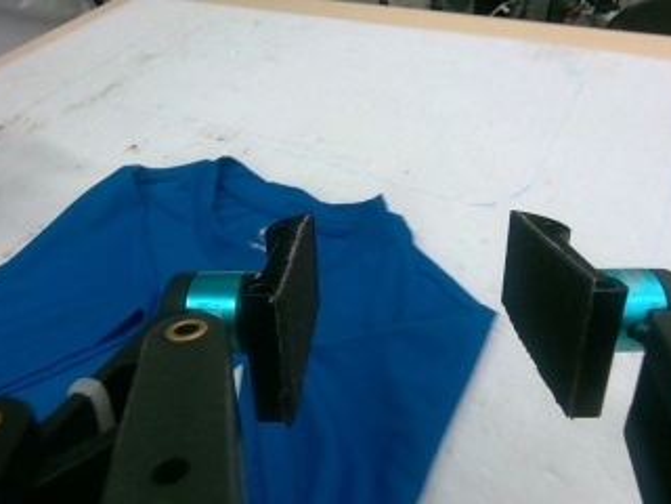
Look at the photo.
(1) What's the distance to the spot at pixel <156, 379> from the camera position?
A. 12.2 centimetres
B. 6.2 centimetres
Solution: B. 6.2 centimetres
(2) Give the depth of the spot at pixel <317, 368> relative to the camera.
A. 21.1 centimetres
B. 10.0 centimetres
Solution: A. 21.1 centimetres
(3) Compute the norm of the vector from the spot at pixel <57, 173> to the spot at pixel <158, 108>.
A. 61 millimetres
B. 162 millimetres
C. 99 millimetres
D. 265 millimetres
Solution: C. 99 millimetres
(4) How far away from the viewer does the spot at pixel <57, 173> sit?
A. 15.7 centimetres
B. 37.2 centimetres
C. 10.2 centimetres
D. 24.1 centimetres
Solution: B. 37.2 centimetres
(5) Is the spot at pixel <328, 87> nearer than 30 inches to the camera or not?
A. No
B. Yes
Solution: B. Yes
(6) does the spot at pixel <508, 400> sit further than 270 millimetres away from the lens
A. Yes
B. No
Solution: B. No
